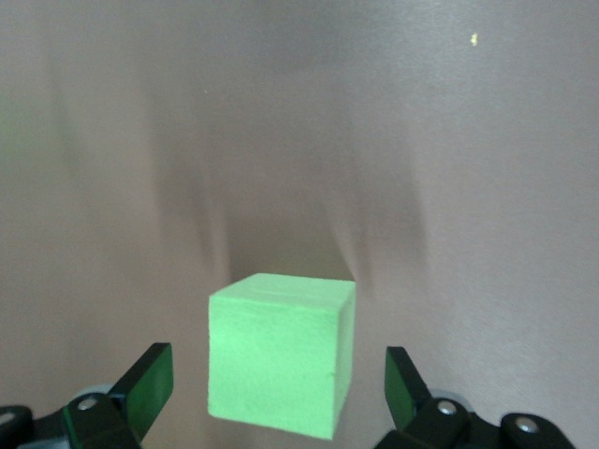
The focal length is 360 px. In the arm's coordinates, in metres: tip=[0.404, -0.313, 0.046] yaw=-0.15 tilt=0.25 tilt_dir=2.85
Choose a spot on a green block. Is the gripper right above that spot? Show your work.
Green block: at (282, 351)
Spot straight below the gripper: (279, 365)
Offset right in the image ~ 0.004 m
Offset up in the image ~ 0.009 m
Image right, in the arm's axes = (cos(yaw), sin(yaw)) = (cos(-0.15), sin(-0.15)) = (0.989, -0.149)
Image up, in the arm's axes = (-sin(yaw), cos(yaw)) = (0.149, 0.989)
Move = offset right * image right + offset up * image up = 0.004 * (0.989, -0.149) + 0.009 * (0.149, 0.989) = (0.005, 0.008) m
Target = tip + move = (0.404, -0.313) + (0.005, 0.008) = (0.409, -0.305) m
Length of the move = sqrt(0.005**2 + 0.008**2) = 0.009 m
Lined up (within 0.02 m)? 0.009 < 0.02, so yes
